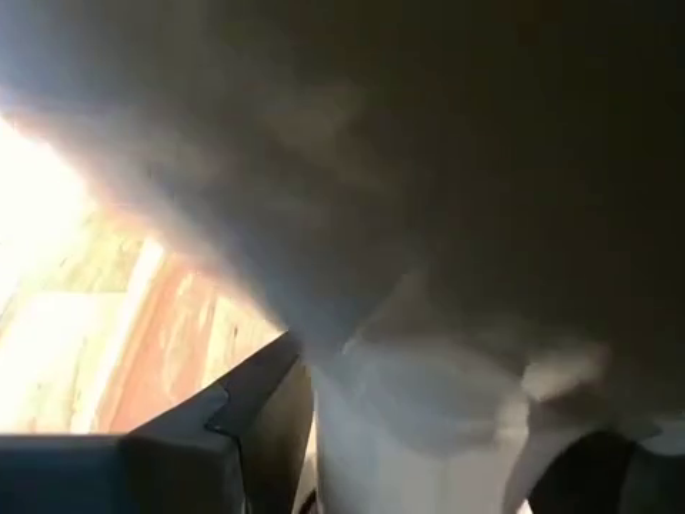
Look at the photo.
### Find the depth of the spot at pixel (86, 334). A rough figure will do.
Roughly 20 cm

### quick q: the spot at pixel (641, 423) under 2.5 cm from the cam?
Nope

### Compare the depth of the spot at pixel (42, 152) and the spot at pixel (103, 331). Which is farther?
The spot at pixel (42, 152)

